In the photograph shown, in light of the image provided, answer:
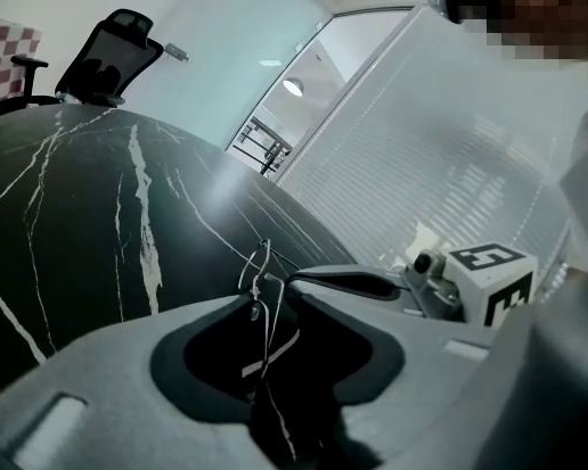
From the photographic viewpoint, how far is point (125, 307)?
0.07 m

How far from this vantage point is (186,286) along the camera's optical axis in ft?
0.38

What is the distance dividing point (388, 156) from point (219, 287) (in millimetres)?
726

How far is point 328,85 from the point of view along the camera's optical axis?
2.34m

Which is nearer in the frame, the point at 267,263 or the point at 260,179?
the point at 267,263

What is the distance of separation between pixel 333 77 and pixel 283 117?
3.660ft

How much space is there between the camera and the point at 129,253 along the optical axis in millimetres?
94

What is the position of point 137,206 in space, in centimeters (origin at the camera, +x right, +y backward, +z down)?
(-14.8, -12.4, -2.3)

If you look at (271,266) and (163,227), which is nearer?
(163,227)

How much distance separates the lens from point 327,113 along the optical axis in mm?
787

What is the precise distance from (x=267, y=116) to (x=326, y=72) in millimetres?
1246

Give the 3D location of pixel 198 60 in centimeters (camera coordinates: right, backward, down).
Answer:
(-71.2, -80.7, -133.8)

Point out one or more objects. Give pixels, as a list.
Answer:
- black marble table [48,212]
- black office chair [112,58]

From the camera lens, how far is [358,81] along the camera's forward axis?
0.71 meters

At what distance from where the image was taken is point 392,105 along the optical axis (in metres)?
0.60

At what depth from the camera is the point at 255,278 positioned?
0.18m

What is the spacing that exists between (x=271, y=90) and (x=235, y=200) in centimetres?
166.2

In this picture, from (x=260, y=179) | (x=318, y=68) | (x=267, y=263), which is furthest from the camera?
(x=318, y=68)
